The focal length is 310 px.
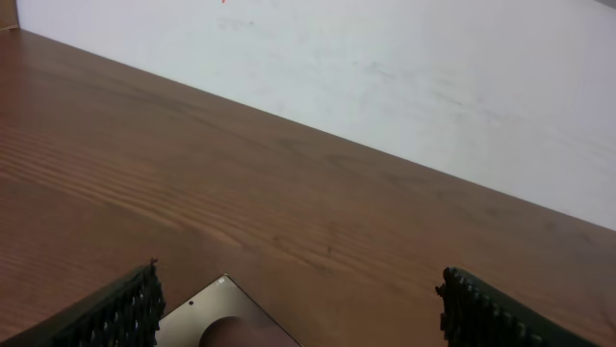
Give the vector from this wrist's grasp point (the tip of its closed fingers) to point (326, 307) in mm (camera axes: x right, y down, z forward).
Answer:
(16, 89, 190)

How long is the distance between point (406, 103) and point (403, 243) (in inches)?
11.54

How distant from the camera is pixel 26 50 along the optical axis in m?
0.500

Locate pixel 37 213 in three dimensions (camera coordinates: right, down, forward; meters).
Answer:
(-0.237, 0.034, 0.268)

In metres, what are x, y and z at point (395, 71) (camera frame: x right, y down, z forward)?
(0.152, -0.183, 0.559)

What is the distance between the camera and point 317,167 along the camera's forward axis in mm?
497

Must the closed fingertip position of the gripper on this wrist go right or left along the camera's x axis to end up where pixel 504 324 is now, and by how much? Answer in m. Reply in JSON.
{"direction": "right", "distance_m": 0.042}

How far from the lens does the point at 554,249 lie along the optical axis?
531mm

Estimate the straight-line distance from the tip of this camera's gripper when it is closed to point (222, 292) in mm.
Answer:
194

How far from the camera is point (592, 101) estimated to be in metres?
0.563

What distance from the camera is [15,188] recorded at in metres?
0.281

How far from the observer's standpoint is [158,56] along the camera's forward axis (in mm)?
574

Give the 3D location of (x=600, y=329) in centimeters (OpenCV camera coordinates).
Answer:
(36.6, 19.6, 39.3)

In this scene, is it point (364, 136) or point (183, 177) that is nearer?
point (183, 177)

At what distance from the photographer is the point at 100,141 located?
37.4cm

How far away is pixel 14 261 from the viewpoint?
0.229m

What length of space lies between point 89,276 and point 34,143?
0.642 ft

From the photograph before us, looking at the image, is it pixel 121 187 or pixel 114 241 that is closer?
pixel 114 241

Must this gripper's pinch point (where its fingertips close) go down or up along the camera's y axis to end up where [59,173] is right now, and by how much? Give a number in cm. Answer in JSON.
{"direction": "up", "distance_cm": 3.5}

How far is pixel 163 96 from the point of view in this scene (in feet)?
1.713

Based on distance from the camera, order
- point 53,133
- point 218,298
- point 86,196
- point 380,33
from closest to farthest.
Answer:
point 218,298, point 86,196, point 53,133, point 380,33

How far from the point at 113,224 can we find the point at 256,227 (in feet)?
0.443

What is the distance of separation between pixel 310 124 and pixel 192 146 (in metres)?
0.258

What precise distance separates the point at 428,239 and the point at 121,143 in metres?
0.420

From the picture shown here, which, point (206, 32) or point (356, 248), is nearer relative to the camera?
point (356, 248)

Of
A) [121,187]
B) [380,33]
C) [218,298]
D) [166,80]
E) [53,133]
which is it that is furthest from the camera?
[166,80]

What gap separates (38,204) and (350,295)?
299mm
